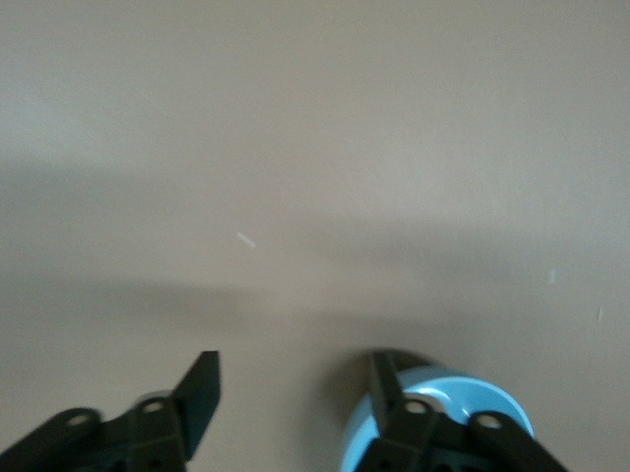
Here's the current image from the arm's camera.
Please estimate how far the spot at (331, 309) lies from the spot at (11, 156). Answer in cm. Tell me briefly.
The estimated distance from the spot at (11, 156) to the spot at (331, 309) is 22.2 cm.
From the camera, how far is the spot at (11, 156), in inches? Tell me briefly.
The spot at (11, 156) is at a depth of 9.0 in.
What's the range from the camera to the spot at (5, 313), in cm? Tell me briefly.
The range from the camera to the spot at (5, 313) is 24.0 cm.
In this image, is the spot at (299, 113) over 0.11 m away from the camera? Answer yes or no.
Yes.
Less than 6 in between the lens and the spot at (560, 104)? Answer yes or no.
No.
